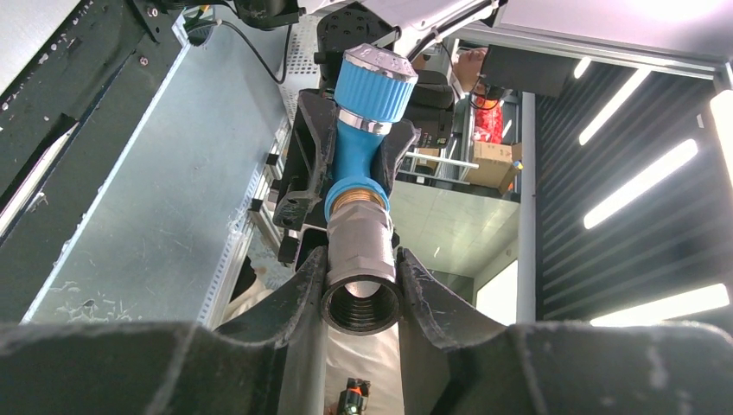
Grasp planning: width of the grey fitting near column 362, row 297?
approx. 0.8 in
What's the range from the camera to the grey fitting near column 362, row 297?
approx. 5.1 in
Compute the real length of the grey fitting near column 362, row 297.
approx. 1.9 in
